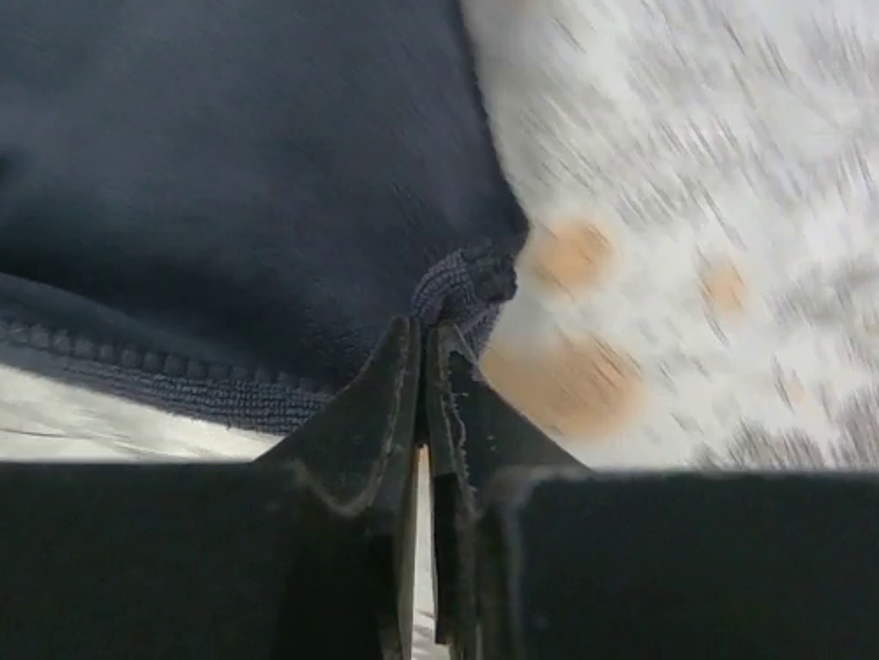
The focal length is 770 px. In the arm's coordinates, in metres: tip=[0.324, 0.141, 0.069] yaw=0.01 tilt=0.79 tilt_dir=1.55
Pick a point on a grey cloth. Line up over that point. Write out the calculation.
Grey cloth: pixel (82, 129)
Going straight down, the gripper lands at: (420, 286)
Error right in the picture ≈ -0.091 m
Error up in the picture ≈ 0.042 m
Picture right, in the arm's axes = (cos(yaw), sin(yaw)) = (cos(0.01), sin(0.01)) = (1.000, 0.010)
Picture up, in the arm's axes = (-sin(yaw), cos(yaw)) = (-0.010, 1.000)
Move = error right · picture right + error up · picture up = -0.091 · (1.000, 0.010) + 0.042 · (-0.010, 1.000) = (-0.091, 0.041) m
Target = tip + move = (0.324, 0.141) + (-0.091, 0.041) = (0.233, 0.182) m
Length of the move = √((-0.091)² + 0.041²) = 0.100 m
Lined up before moving (within 0.02 m)? 0.100 ≥ 0.02, so no
